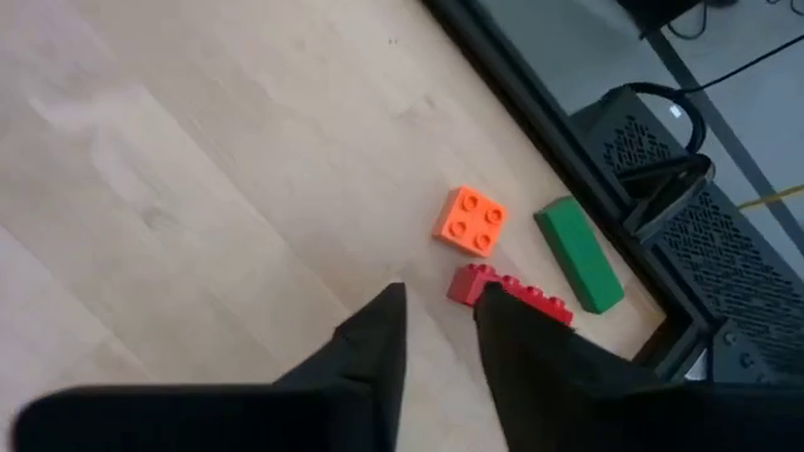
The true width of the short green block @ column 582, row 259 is 3 centimetres.
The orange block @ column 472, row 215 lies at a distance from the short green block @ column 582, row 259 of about 8 centimetres.
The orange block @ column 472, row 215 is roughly 3 centimetres across.
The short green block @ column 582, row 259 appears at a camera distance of 25 centimetres.
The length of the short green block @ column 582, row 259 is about 8 centimetres.
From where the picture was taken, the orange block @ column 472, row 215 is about 23 centimetres away.
